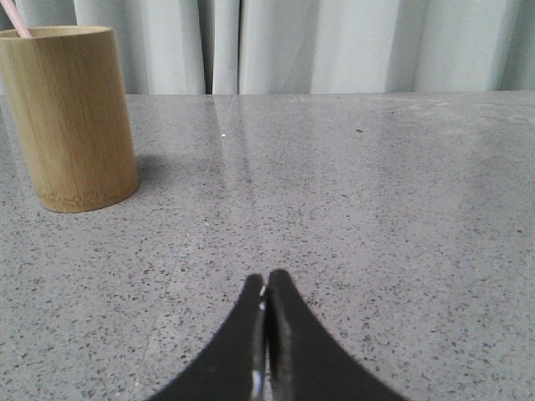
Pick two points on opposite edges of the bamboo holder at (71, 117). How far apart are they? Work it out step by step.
Physical size ≈ 14.7 cm
Edge pixels: (53, 27), (83, 211)
Size in the image = √((83 - 53)² + (211 - 27)²) = 186 px
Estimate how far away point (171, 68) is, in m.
0.65
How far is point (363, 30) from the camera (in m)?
0.63
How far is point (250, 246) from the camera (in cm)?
27.8
